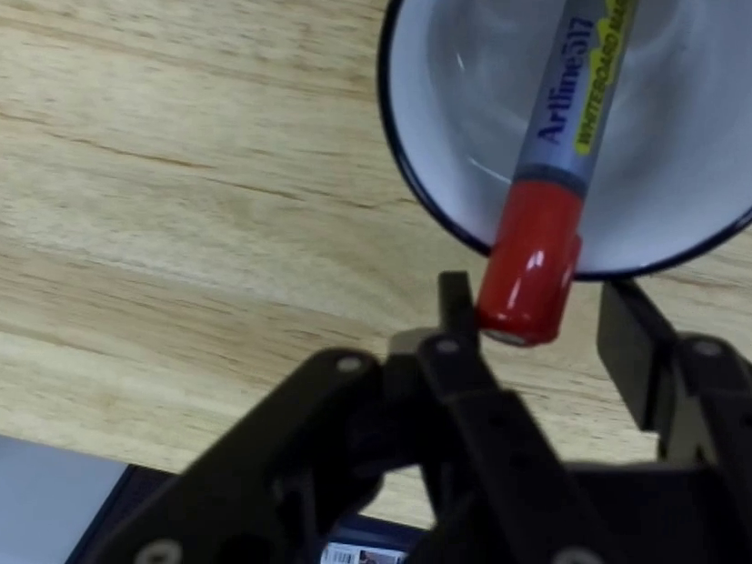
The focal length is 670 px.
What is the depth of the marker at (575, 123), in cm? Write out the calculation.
Physical size ≈ 1.7 cm
Endpoints: (532, 112), (603, 131)
Size in pixels = √((603 − 532)² + (131 − 112)²) = 73 px
Depth = focal length × physical size / size in pixels = 670 × 1.7 / 73 = 15.6 cm
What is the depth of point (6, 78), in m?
0.252
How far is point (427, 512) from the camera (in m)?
0.337
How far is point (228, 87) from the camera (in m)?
0.243
